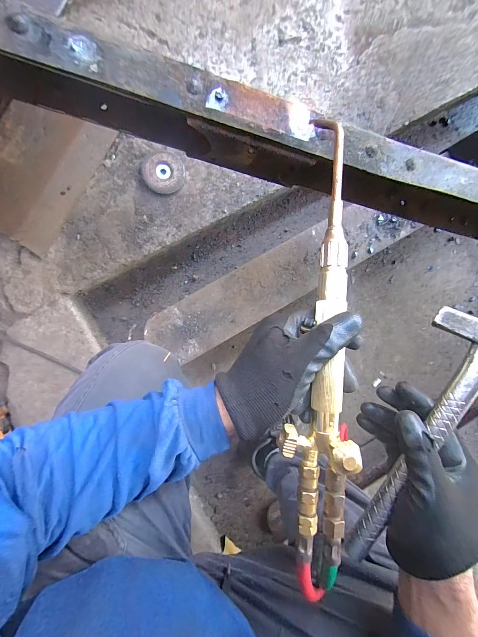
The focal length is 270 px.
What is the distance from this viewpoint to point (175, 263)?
0.732 m

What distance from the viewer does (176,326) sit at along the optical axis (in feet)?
1.981

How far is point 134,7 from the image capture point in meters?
0.587

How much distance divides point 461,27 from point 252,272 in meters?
0.784

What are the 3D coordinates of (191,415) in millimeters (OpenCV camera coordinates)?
(-41, 85, 238)

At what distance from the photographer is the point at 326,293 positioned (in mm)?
260

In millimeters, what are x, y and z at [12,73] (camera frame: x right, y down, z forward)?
(-278, -302, 337)

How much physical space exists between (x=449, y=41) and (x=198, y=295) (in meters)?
0.860

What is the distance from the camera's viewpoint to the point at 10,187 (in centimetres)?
49.6

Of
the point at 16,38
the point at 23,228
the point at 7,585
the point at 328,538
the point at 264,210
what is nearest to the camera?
the point at 7,585

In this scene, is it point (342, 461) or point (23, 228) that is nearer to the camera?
point (342, 461)

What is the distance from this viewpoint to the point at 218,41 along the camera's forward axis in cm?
60.7

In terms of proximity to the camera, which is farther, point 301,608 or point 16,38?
point 301,608

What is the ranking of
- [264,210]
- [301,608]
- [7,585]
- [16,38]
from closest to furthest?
1. [7,585]
2. [16,38]
3. [301,608]
4. [264,210]

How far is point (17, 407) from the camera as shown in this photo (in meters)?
0.609

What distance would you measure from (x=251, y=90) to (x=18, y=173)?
44.8 cm

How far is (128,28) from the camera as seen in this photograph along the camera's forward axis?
1.920ft

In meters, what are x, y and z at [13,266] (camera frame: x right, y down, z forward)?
(-0.486, -0.111, 0.591)

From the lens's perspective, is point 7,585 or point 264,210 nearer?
point 7,585

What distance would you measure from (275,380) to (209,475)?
70.5 cm

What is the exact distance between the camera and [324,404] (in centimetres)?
24.5

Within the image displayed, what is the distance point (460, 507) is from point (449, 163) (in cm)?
40.8

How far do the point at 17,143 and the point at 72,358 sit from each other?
1.358ft
